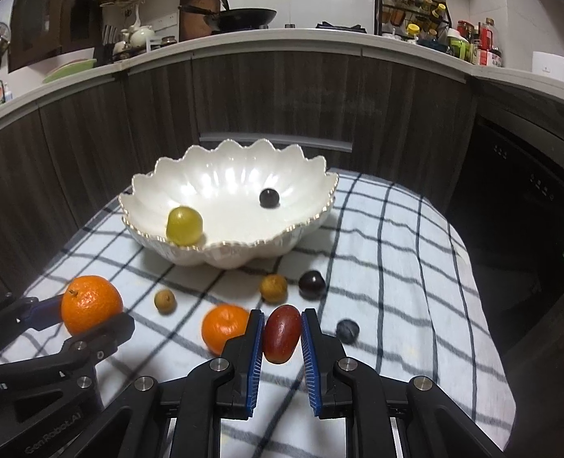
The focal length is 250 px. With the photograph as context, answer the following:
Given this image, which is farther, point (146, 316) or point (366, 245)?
point (366, 245)

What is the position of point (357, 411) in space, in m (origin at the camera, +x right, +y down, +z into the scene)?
(0.020, 0.046, 0.050)

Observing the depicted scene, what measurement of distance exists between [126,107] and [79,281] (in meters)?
1.135

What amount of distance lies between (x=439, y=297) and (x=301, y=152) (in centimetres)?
28.9

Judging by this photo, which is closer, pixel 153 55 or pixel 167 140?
pixel 153 55

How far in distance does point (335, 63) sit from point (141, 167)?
98.4 cm

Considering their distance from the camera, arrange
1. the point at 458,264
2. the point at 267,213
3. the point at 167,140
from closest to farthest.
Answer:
the point at 458,264, the point at 267,213, the point at 167,140

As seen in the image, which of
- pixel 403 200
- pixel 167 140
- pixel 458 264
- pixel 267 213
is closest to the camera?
pixel 458 264

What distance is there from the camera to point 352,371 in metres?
0.067

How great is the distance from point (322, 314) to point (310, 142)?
0.726 m

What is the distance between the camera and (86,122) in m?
0.696

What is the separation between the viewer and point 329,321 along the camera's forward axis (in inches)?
8.56

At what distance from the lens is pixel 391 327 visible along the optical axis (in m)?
0.205

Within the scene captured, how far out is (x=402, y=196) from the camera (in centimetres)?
40.1

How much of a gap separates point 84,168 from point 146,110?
36.1cm

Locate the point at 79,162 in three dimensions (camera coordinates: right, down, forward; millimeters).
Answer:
(-785, -278, 716)

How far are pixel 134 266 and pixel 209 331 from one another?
16.2cm

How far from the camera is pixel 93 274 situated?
25.3cm

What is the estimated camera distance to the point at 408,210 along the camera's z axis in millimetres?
362

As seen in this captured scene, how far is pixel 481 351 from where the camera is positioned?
165 millimetres

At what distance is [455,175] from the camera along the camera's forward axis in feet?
2.376

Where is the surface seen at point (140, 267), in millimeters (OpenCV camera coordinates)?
(-172, 44, 269)

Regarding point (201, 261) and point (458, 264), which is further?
point (458, 264)
